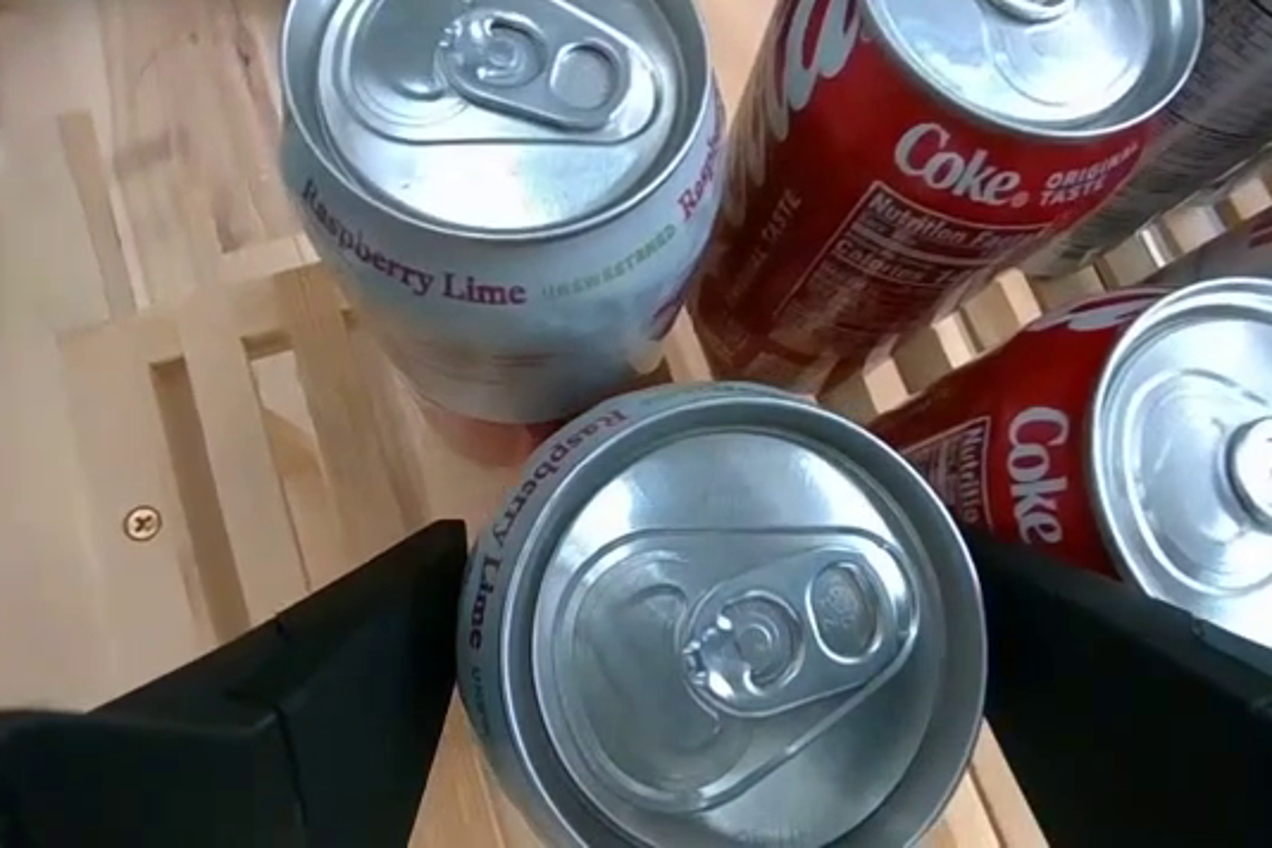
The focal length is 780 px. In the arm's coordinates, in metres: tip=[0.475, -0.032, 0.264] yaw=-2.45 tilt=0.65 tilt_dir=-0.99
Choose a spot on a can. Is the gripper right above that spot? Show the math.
Can: pixel (722, 615)
Spot straight below the gripper: (726, 548)
Offset right in the image ≈ -0.005 m
Offset up in the image ≈ -0.010 m
Image right, in the arm's axes = (cos(yaw), sin(yaw)) = (cos(-2.45), sin(-2.45)) = (-0.770, -0.638)
Image up, in the arm's axes = (-sin(yaw), cos(yaw)) = (0.638, -0.770)
Move = offset right × image right + offset up × image up = -0.005 × (-0.770, -0.638) + (-0.010) × (0.638, -0.770) = (-0.003, 0.011) m
Target = tip + move = (0.475, -0.032) + (-0.003, 0.011) = (0.472, -0.021) m
Length of the move = √((-0.003)² + 0.011²) = 0.011 m
Lined up (within 0.02 m)? 0.011 < 0.02, so yes
